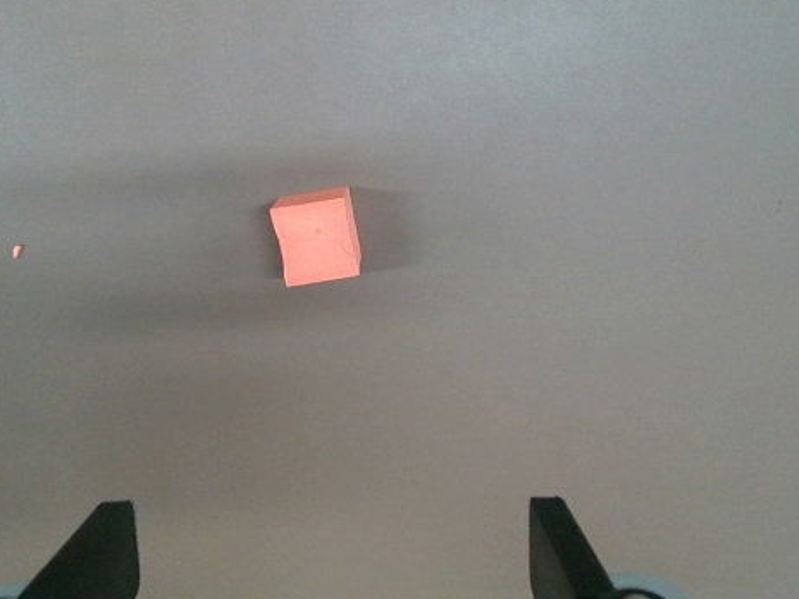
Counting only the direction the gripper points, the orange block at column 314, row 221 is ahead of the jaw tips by 353 millimeters.
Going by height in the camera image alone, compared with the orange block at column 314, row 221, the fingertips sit lower.
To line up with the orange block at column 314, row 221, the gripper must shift left.
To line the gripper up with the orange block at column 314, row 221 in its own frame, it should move 34 millimeters to the left and 54 millimeters up.
